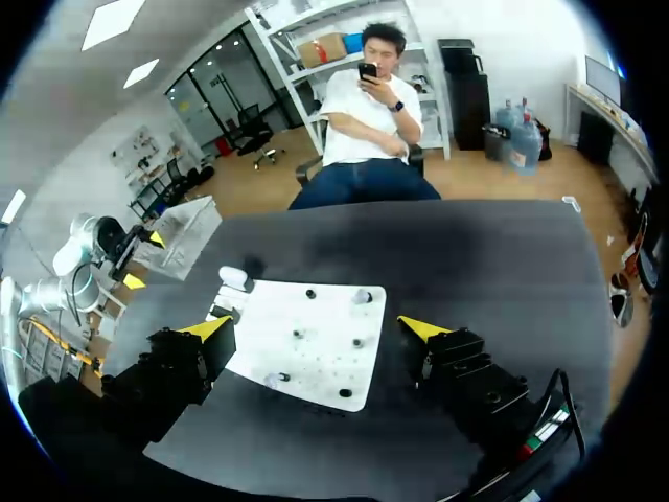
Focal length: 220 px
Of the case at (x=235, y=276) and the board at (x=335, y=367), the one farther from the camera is the case.
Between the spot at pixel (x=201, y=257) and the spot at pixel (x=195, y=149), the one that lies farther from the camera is the spot at pixel (x=195, y=149).
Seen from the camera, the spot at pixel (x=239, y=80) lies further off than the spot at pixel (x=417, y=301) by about 100.9 inches.
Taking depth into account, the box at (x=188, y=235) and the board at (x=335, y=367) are 18.4 inches apart.
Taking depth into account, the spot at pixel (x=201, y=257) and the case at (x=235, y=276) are 9.4 inches apart.
